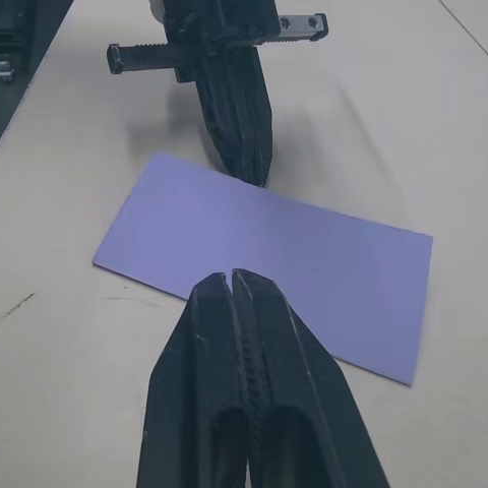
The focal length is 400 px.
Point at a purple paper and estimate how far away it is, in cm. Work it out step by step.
Position in the image: (219, 214)
Opposite edges: (128, 199), (423, 312)
Apparent size = √((423 - 128)² + (312 - 199)²) = 316 px
Real size ≈ 14.6 cm
Distance = focal length · real size / apparent size = 400 · 14.6 / 316 = 18.5 cm
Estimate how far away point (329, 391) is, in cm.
6.2
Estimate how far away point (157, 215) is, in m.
0.20
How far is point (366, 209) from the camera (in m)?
0.21
